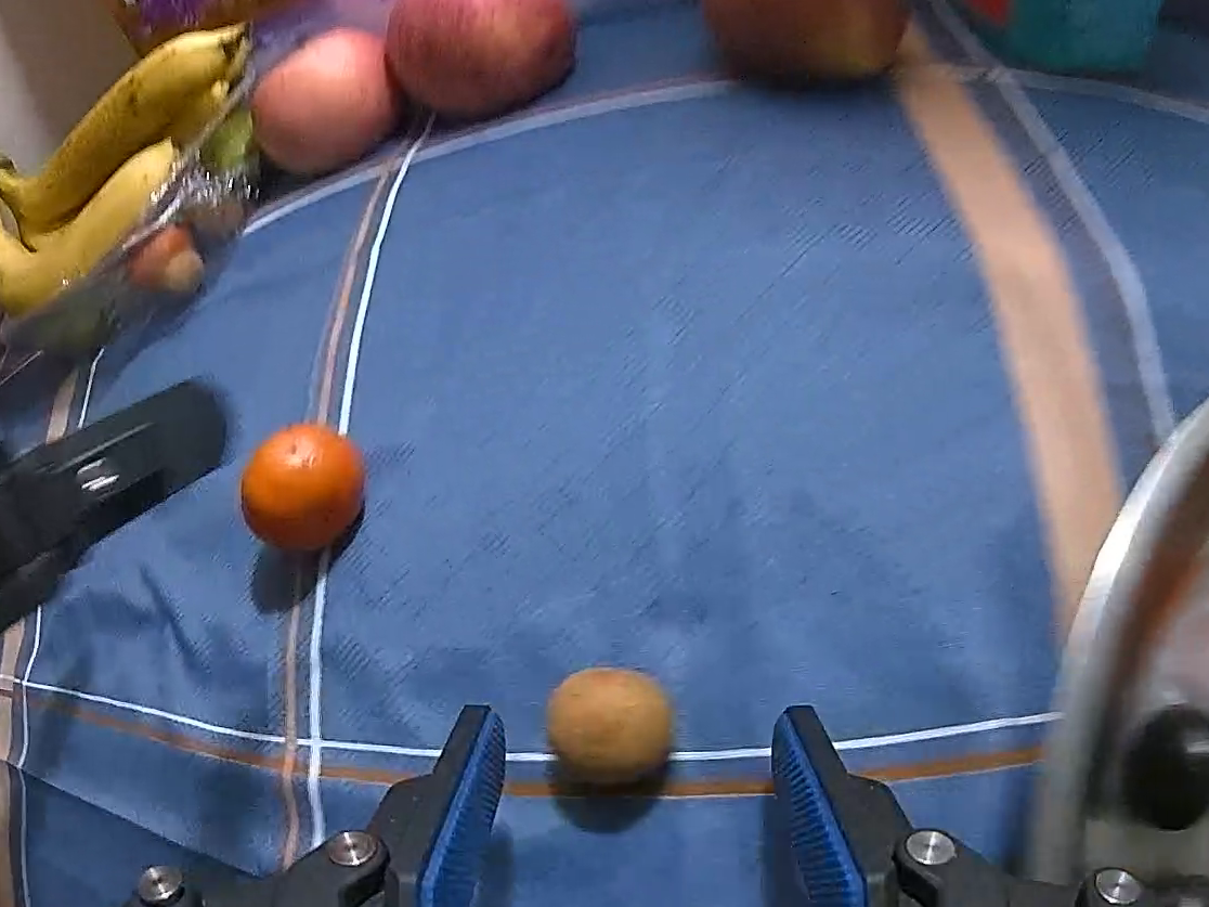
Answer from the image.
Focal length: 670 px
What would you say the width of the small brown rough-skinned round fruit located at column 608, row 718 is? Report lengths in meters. approximately 0.025 meters
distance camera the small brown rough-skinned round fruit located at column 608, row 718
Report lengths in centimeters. approximately 12.8 centimeters
